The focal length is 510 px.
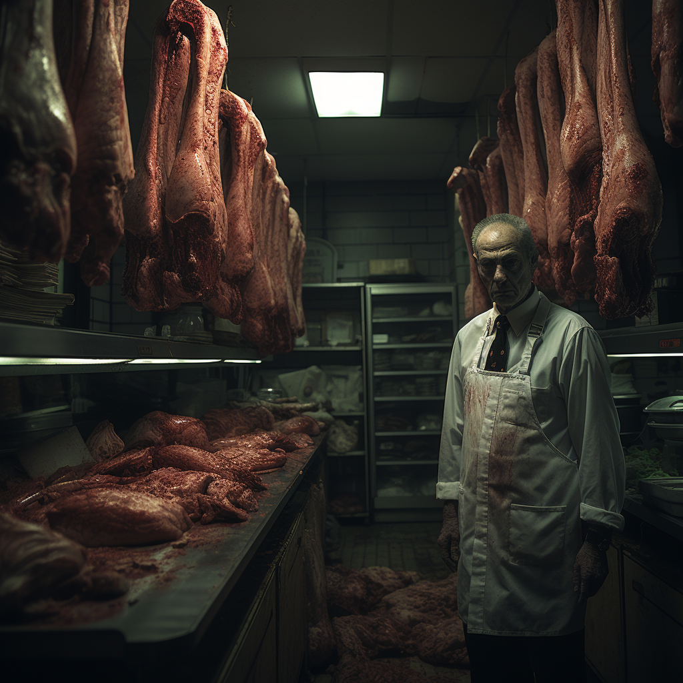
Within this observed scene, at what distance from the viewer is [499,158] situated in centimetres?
329

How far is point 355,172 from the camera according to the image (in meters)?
6.58

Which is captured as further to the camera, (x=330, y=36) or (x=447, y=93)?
(x=447, y=93)

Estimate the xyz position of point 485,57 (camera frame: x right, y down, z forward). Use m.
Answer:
(1.14, -2.26, 4.02)

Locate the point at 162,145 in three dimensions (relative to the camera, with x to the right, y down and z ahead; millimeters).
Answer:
(-715, -785, 2021)

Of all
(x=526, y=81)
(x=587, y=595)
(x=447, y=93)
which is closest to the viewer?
(x=587, y=595)

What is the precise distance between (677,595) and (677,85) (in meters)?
1.86

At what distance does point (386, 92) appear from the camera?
455cm

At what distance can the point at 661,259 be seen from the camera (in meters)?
4.73

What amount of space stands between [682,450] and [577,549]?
3.60 feet

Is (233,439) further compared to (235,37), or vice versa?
(235,37)

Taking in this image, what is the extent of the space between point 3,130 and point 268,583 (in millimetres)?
1703

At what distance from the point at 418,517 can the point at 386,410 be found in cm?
132

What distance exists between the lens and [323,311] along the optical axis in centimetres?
665

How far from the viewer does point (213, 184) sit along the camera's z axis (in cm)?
200

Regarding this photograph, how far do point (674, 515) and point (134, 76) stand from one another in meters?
4.65

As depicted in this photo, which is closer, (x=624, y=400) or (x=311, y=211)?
(x=624, y=400)

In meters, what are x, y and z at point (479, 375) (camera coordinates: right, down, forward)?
(0.63, 0.16, 2.32)

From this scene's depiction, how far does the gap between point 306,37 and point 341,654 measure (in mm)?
4203

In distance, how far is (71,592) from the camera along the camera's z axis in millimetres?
1132

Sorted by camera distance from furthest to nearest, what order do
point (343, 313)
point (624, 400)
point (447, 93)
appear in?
1. point (343, 313)
2. point (447, 93)
3. point (624, 400)

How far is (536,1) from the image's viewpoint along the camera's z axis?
336 centimetres

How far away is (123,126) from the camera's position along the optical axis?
1121 millimetres
